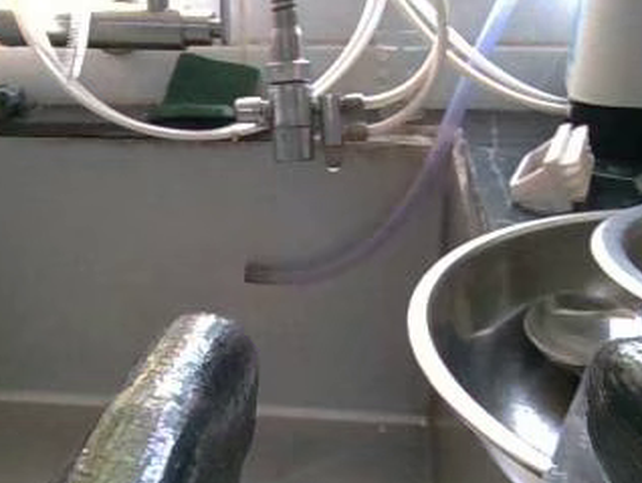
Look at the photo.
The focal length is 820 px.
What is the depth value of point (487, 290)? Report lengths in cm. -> roughly 23.5 centimetres
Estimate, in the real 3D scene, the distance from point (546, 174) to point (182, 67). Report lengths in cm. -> roughly 31.9 centimetres
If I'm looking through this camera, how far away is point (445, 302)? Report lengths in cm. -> roughly 21.5 centimetres
